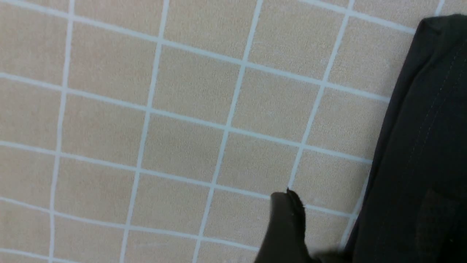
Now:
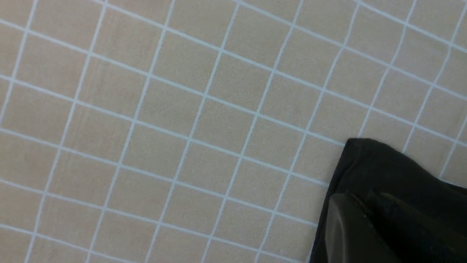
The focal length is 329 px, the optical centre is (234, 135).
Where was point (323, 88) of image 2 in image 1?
out of view
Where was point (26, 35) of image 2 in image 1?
out of view
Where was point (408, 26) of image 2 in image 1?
out of view
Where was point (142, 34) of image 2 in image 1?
out of view
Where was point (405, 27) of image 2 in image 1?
out of view
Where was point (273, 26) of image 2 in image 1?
out of view
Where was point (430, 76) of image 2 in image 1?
out of view
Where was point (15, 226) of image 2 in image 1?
out of view
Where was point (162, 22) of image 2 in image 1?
out of view
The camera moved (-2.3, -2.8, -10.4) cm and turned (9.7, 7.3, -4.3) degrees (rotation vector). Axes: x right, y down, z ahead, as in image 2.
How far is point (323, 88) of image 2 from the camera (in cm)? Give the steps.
Same point in image 1: out of view, so can't triangulate
Depth by eye ≈ 29.7 cm
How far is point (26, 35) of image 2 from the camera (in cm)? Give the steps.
Same point in image 1: out of view, so can't triangulate
Depth by eye ≈ 26.5 cm
